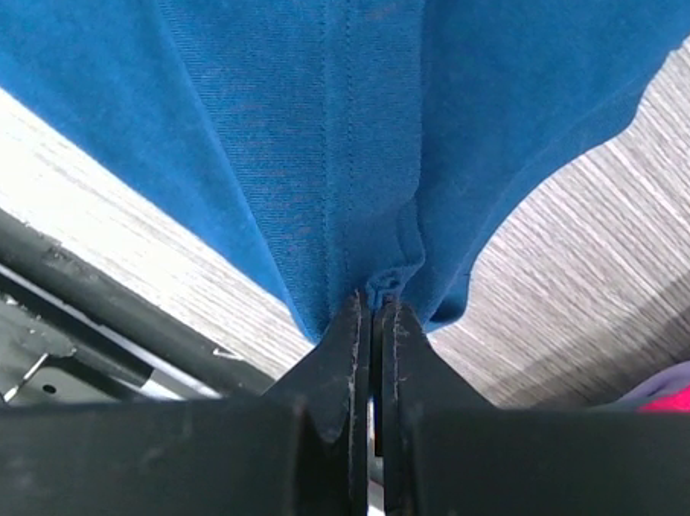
<question>Find the distance between pixel (210, 376) and the camera. Report lengths in meters.</question>
<answer>0.313 m</answer>
<question>Estimate how far from the lens pixel (194, 379) is. Report lengths in meters.</question>
<answer>0.314 m</answer>
<question>Pixel (597, 332) — depth? Report lengths in meters.</question>
<answer>0.261 m</answer>
<question>nearer the camera? pixel (468, 3) or pixel (204, 326)</question>
<answer>Pixel (468, 3)</answer>
<question>From this vantage point, how far off is pixel (383, 347)? Report lengths in meters.</question>
<answer>0.108 m</answer>
<question>Can you tell how far pixel (366, 46) is from the camera? Report lengths in meters.</question>
<answer>0.177 m</answer>
<question>Estimate the true distance between pixel (204, 326) and pixel (194, 379). Report lengths in meters.</question>
<answer>0.054 m</answer>
